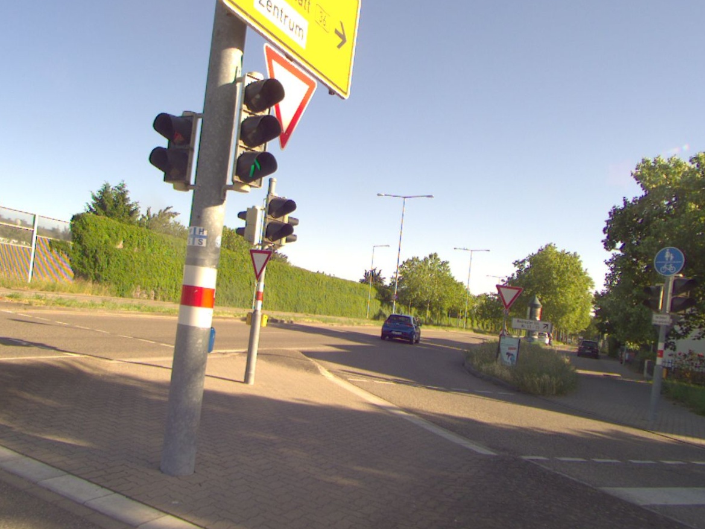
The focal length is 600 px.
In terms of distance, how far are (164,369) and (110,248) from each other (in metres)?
37.9

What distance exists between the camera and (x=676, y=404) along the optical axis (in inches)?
690

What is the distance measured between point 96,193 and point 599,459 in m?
58.7

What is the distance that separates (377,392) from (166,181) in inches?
287

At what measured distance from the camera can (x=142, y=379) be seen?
8.73 meters

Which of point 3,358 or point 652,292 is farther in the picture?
point 652,292

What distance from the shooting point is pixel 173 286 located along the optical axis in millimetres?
50742

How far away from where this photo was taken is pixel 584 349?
5848 centimetres

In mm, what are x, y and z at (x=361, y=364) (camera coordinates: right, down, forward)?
(225, 2667, 16535)

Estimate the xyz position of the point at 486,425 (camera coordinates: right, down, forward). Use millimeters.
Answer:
(2100, 2461, 9515)

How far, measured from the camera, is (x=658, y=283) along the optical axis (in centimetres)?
2635

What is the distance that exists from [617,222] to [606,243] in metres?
1.93

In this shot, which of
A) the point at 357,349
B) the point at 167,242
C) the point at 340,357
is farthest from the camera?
the point at 167,242

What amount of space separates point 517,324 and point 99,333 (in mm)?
20149

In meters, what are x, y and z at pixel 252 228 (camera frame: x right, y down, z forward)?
(-1.69, -0.58, 9.94)

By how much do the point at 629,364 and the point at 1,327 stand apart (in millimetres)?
44293

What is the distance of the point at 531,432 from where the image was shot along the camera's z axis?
9.57 metres

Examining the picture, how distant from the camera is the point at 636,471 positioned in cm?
777

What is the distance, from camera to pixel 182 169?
475 centimetres

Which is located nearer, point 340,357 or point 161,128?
point 161,128

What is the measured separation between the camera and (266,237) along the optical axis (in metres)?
9.65

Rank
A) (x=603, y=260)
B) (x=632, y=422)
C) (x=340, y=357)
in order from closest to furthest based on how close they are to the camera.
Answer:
(x=632, y=422)
(x=340, y=357)
(x=603, y=260)

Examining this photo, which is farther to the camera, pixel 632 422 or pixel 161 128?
pixel 632 422
